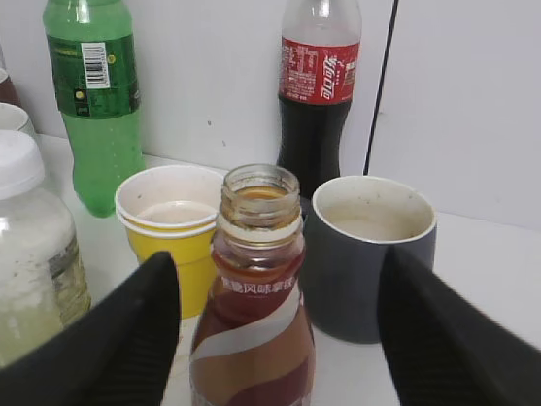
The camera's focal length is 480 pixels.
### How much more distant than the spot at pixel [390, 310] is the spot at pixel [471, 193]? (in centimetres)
31.1 centimeters

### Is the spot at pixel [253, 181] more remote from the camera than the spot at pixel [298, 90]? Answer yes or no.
no

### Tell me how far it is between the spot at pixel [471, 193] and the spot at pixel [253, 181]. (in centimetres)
30.8 centimeters

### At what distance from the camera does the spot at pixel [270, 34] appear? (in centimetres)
39.6 centimeters

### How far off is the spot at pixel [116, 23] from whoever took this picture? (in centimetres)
33.0 centimeters

